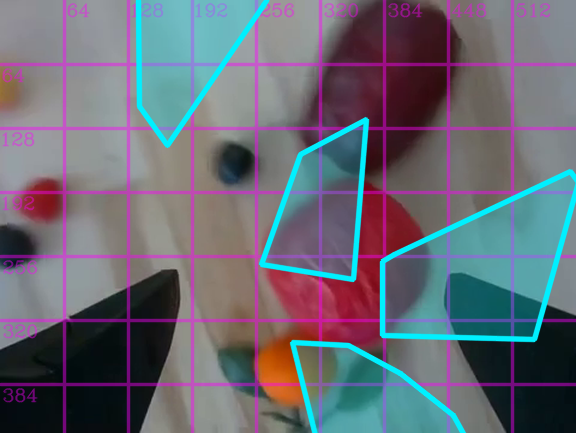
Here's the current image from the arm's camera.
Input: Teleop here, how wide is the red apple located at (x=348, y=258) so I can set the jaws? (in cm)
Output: 7.2
